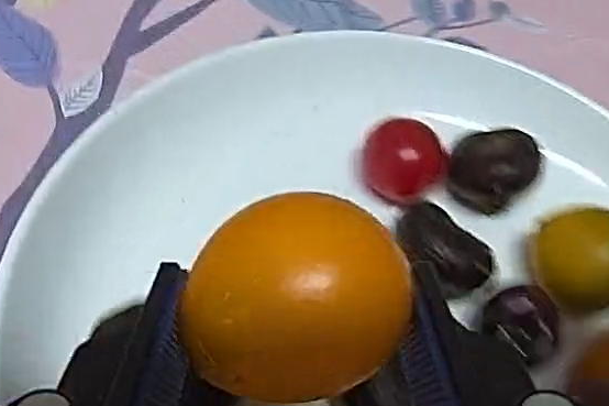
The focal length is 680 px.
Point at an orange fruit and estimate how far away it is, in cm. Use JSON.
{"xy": [296, 297], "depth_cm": 9.7}
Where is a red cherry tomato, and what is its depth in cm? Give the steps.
Pixel: (400, 155)
Opposite edges: (365, 186), (434, 134)
Size in pixels = sqrt((434 - 365)^2 + (186 - 134)^2) = 86 px
Actual size ≈ 3.0 cm
Depth = focal length * actual size / size in pixels = 680 * 3.0 / 86 = 23.7 cm
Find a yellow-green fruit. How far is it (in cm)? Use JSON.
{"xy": [585, 258], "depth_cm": 19.7}
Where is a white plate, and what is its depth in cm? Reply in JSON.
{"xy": [129, 187], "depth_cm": 20.7}
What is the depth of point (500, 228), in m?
0.237
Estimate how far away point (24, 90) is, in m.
0.253
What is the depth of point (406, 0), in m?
0.327
